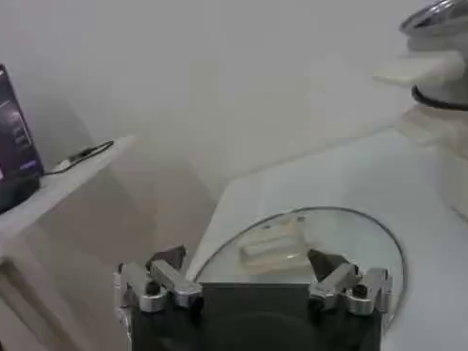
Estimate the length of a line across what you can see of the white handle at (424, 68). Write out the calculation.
Actual size ~ 7.7 cm
Endpoints: (375, 73), (464, 65)
Size in the image = sqrt((464 - 375)**2 + (73 - 65)**2) = 89 px
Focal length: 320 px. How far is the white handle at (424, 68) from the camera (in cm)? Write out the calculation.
Distance = focal length * actual size / size in the image = 320 * 7.7 / 89 = 27.7 cm
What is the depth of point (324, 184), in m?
0.574
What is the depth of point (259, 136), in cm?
74.2
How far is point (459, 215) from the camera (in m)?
0.369
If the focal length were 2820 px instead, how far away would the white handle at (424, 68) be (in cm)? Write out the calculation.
Distance = focal length * actual size / size in the image = 2820 * 7.7 / 89 = 244.0 cm
